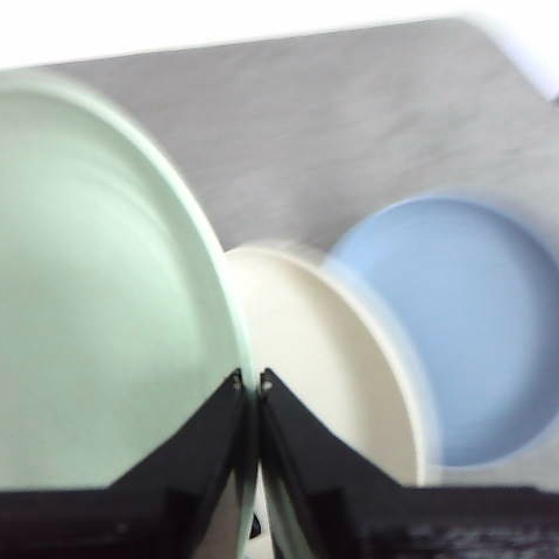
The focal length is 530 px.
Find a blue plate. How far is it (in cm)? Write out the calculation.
Pixel: (482, 299)
Edges: (411, 201), (539, 433)
Size in pixels = sqrt((539 - 411)^2 + (433 - 201)^2) = 265 px
Actual size ≈ 18.3 cm
Distance from the camera = focal length * actual size / size in pixels = 530 * 18.3 / 265 = 36.6 cm
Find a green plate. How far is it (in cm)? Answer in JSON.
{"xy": [55, 320], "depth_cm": 16.6}
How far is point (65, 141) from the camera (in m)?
0.154
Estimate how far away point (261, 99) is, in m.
0.624
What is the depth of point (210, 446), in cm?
9.2
